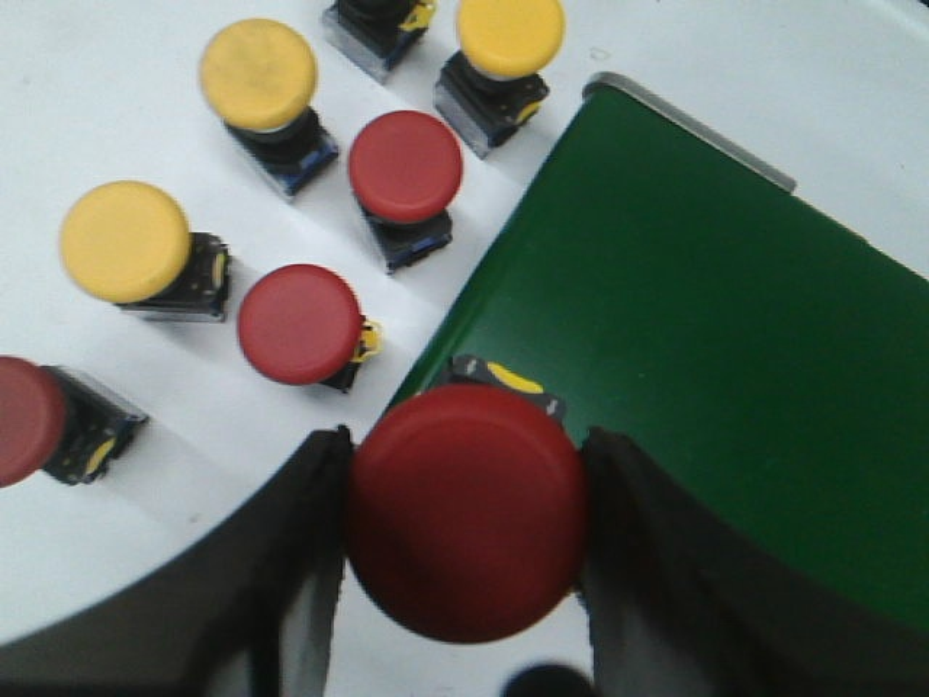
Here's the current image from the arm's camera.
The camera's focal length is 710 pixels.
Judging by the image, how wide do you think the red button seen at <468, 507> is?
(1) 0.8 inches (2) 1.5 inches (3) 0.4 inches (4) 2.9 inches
(2) 1.5 inches
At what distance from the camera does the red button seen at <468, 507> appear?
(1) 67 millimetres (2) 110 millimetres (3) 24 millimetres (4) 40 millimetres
(2) 110 millimetres
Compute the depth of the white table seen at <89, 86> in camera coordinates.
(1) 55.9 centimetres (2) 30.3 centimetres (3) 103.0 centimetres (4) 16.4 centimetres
(2) 30.3 centimetres
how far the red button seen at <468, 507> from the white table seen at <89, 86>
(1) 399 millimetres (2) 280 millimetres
(2) 280 millimetres
